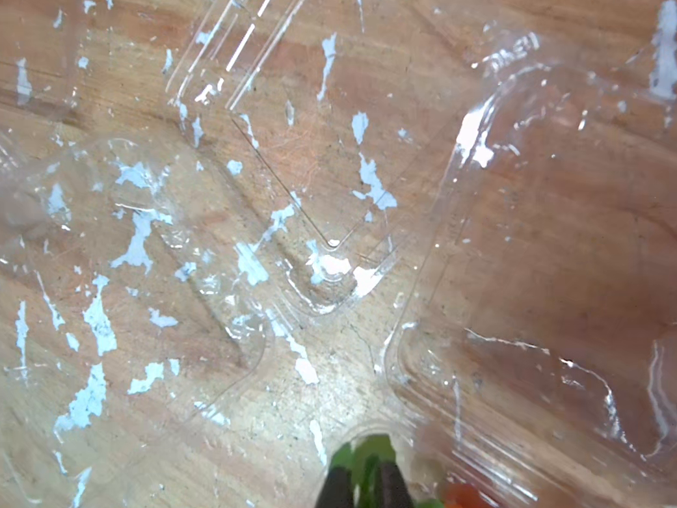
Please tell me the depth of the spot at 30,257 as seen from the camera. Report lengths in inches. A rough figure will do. Somewhere near 8 inches.
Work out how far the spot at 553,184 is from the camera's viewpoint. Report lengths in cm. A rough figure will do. It's 13 centimetres away.
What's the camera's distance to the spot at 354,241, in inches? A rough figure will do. Its depth is about 6 inches.
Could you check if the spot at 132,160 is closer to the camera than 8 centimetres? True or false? False.
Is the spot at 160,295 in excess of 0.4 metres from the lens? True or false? False.
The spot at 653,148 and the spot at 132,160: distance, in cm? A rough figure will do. About 19 centimetres, straight-line.
